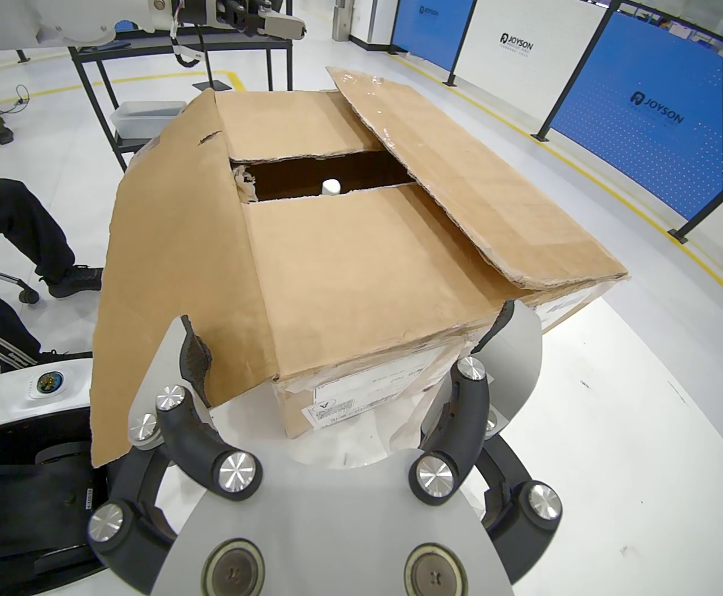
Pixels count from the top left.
In the depth comparison of the bottle @ [329, 186] and the grey tray @ [147, 116], the closer one is the bottle.
The depth of point [586, 247] is 7 in.
The camera sees point [390, 95] at a depth of 11 in.
Going straight from the grey tray @ [147, 116] to the bottle @ [329, 186] covers 52 in.
The depth of point [499, 20] is 96 in.
From the camera, point [626, 288] is more distant than point [517, 207] by 48 in.
From the camera's viewpoint, the closer of point [408, 200] and point [597, 237] is point [408, 200].
